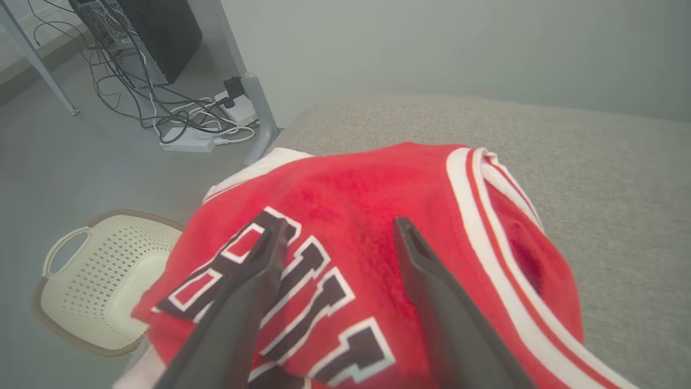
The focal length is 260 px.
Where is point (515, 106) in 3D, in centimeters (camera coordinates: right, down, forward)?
(18.7, -10.7, 28.6)

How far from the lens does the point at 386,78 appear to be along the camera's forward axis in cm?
54.4

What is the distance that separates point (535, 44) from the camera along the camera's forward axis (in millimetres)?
427

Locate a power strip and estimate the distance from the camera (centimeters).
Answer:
[188, 143], 82.6 centimeters

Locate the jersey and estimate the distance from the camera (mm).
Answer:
[378, 216], 121 mm

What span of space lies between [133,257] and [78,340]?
8.39 inches

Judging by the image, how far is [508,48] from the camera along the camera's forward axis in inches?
17.45

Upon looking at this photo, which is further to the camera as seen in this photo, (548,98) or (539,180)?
(548,98)

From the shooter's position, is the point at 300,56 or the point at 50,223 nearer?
the point at 300,56

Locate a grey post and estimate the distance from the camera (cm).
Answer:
(260, 102), 67.0 cm

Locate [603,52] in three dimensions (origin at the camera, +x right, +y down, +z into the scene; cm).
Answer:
(41.9, -24.7, 40.6)

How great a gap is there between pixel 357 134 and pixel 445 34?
0.321m

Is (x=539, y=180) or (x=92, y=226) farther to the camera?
(x=92, y=226)

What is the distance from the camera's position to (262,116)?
69.4cm

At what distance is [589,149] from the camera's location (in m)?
0.223

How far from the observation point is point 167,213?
695mm

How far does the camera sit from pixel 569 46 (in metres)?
0.414

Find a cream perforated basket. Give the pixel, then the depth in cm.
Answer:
(92,280), 50.9 cm

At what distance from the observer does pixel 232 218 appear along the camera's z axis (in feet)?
0.437

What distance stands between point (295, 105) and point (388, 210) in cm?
60.9

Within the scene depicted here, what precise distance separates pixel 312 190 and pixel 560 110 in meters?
0.304
